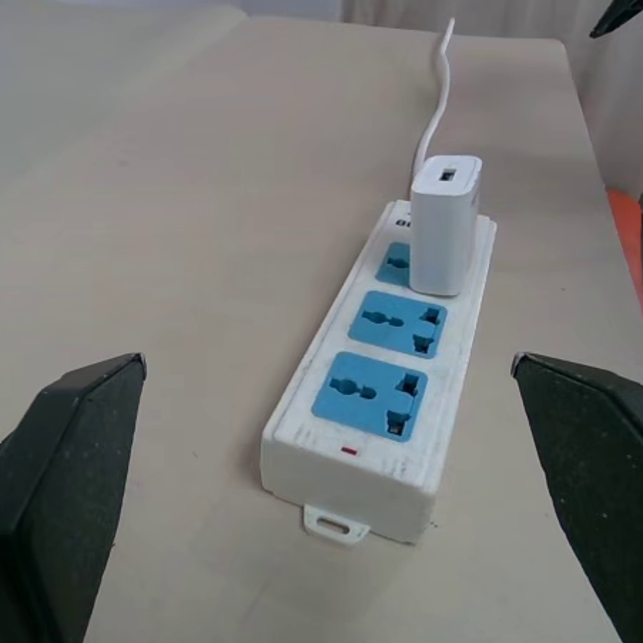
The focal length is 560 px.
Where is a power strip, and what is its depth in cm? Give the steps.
Location: (358, 428)
Opposite edges: (306, 353), (461, 392)
Size in pixels = √((461 - 306)² + (392 - 353)²) = 160 px
Actual size ≈ 5.5 cm
Distance from the camera = focal length · actual size / size in pixels = 560 · 5.5 / 160 = 19.2 cm
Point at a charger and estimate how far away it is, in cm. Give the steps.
Location: (444, 187)
Opposite edges: (437, 293), (448, 156)
Size in pixels = √((448 - 437)² + (293 - 156)²) = 137 px
Actual size ≈ 5.5 cm
Distance from the camera = focal length · actual size / size in pixels = 560 · 5.5 / 137 = 22.5 cm
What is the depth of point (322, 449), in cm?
17.4
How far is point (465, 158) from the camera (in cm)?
22.4
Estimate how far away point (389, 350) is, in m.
0.21
